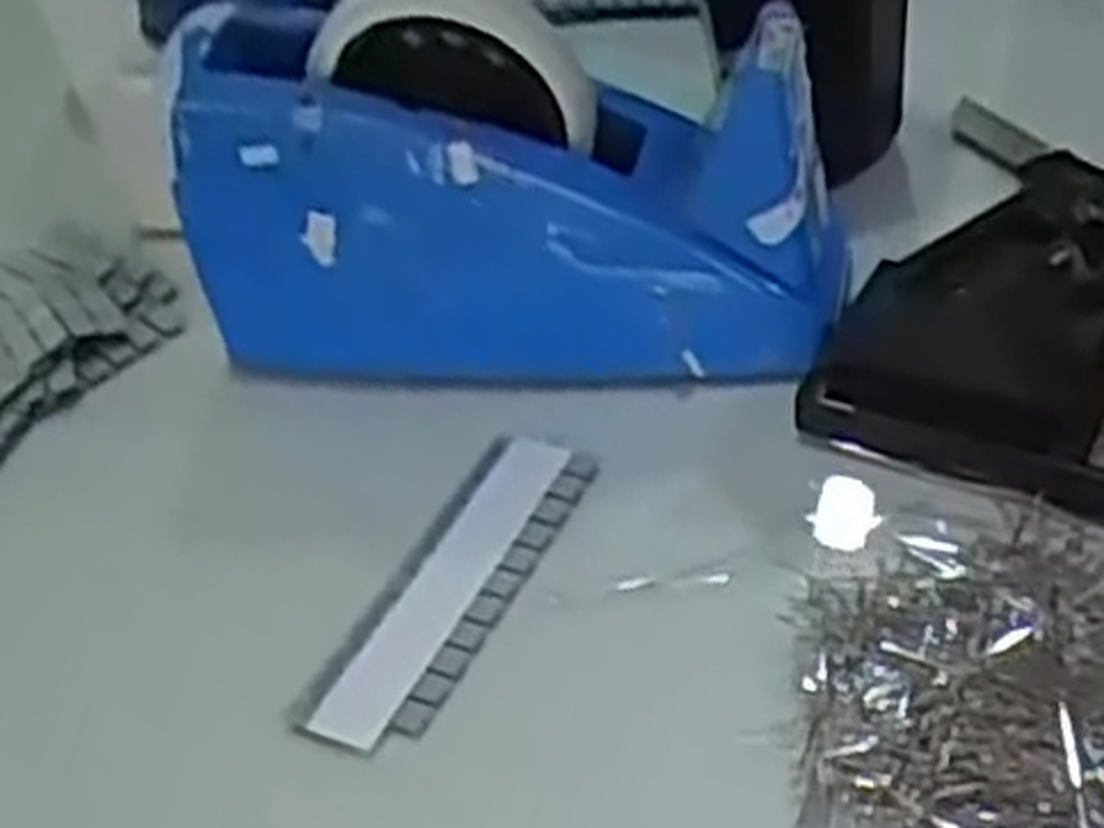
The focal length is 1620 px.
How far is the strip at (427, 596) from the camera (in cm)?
49.1
